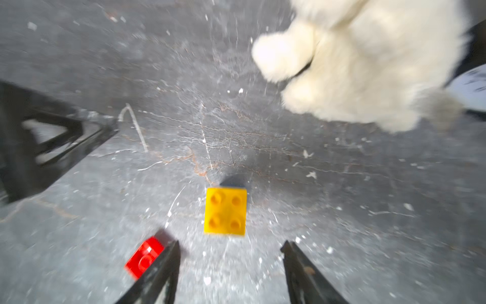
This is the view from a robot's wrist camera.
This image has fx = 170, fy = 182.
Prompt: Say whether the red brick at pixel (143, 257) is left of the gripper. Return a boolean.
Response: True

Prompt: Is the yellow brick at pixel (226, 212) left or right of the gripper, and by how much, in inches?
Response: Left: 0.3 inches

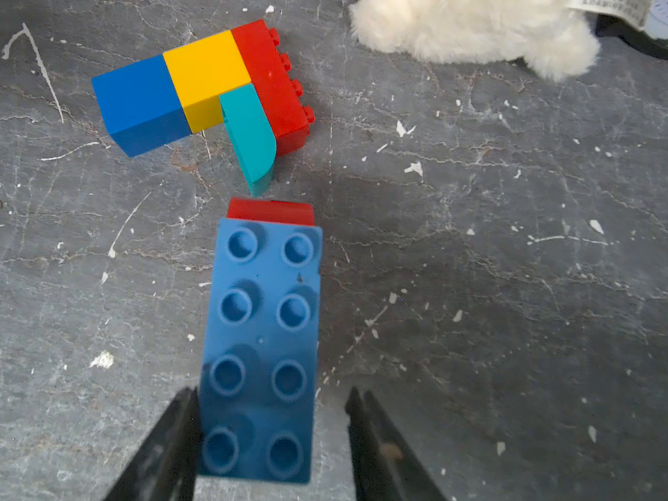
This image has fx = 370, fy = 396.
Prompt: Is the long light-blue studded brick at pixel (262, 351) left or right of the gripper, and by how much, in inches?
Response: Left: 0.2 inches

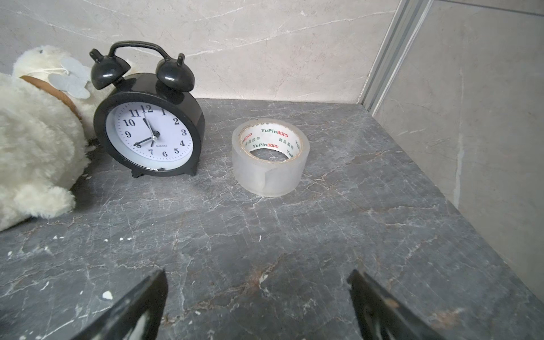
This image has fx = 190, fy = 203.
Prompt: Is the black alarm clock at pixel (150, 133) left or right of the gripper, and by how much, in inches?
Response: Left: 4.9 inches

